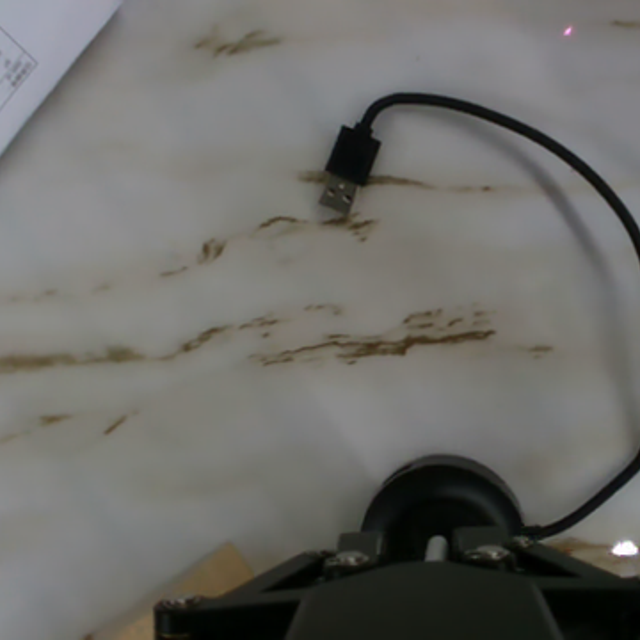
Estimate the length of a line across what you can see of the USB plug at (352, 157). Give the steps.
Real size ~ 3.2 cm
Edge pixels: (333, 209), (365, 126)
Apparent size = sqrt((365 - 333)**2 + (209 - 126)**2) = 89 px
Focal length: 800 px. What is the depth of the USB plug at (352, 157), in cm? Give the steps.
Distance from the camera = focal length * real size / apparent size = 800 * 3.2 / 89 = 28.8 cm
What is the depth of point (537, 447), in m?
0.295
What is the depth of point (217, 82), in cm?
29.8
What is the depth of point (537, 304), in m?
0.293
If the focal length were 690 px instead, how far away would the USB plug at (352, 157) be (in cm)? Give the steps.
Distance from the camera = focal length * real size / apparent size = 690 * 3.2 / 89 = 24.8 cm
